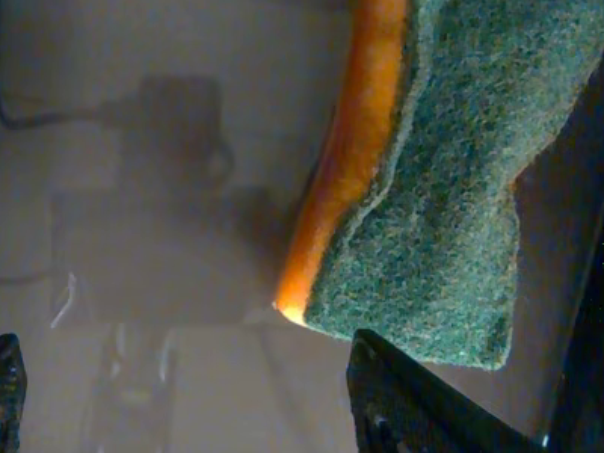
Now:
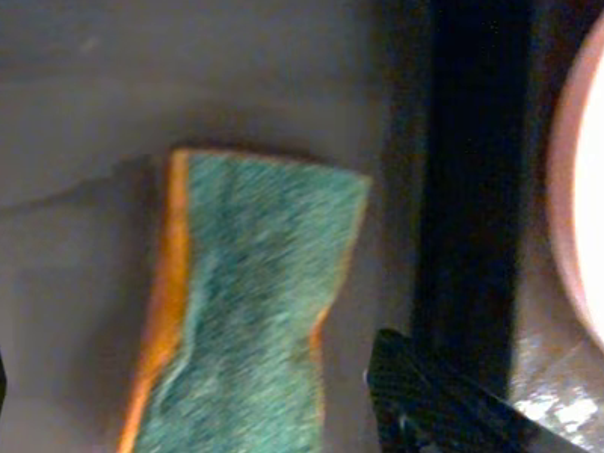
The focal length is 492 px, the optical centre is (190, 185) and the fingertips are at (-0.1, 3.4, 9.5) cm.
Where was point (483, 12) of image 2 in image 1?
out of view
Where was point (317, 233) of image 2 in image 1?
[561, 57]
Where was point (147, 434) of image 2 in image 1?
[333, 269]
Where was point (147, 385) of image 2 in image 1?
[333, 220]
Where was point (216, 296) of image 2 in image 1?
[420, 129]
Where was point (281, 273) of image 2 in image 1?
[515, 100]
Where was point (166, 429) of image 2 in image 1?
[356, 266]
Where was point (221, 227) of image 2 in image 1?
[439, 48]
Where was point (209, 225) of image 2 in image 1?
[431, 41]
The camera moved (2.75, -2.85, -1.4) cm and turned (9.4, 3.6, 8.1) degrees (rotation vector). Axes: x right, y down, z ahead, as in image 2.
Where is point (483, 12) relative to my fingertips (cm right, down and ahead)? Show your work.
In image 1: out of view, so can't triangulate
Depth ≈ 14.9 cm
Right of the camera = (x - centre x) × depth / focal length = (483 - 190) × 14.9 / 492 = 8.9 cm
Down from the camera = (y - centre y) × depth / focal length = (12 - 185) × 14.9 / 492 = -5.2 cm
From the fingertips = (right, down, depth) - fingertips = (8.9, -5.2, 14.9) - (-0.1, 3.4, 9.5) = (9.0, -8.6, 5.4) cm
If I closed now, would that point be between the fingertips? no
